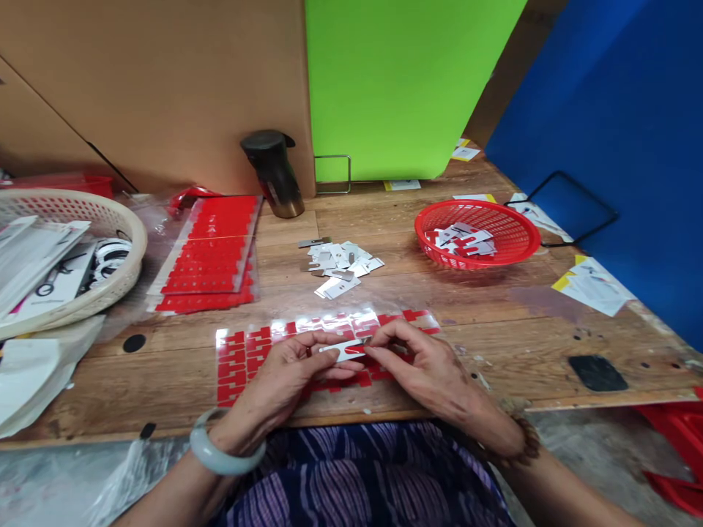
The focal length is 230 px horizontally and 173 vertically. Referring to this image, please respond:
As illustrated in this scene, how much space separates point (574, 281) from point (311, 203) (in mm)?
501

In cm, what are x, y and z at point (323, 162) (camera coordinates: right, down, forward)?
(-6.6, -30.9, 52.7)

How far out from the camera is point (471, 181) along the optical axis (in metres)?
0.568

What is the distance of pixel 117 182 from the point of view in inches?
17.19

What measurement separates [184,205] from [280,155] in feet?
1.160

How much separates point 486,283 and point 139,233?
0.565 meters

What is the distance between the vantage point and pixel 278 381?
19.0 cm

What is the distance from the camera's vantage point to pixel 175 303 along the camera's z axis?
1.139 ft

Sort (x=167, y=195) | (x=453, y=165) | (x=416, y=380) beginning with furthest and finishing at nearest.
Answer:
(x=453, y=165) > (x=167, y=195) > (x=416, y=380)

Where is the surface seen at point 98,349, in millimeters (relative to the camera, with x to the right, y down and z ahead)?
(-394, 179, 307)

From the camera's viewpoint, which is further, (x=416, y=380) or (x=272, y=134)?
(x=272, y=134)

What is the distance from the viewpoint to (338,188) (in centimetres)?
54.2

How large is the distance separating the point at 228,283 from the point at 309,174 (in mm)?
331

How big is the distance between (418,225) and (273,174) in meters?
0.266

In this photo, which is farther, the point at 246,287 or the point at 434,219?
the point at 434,219

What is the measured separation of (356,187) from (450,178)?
0.222 metres

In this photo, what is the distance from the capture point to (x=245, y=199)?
1.642 feet

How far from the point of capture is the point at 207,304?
0.349m

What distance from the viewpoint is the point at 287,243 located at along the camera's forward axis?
43.7 cm

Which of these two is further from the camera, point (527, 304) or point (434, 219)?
point (434, 219)

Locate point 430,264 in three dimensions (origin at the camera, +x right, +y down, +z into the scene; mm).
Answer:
(134, 2, 416)

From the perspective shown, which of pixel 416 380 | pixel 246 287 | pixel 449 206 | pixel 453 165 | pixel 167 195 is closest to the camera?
pixel 416 380

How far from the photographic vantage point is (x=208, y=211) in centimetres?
48.6
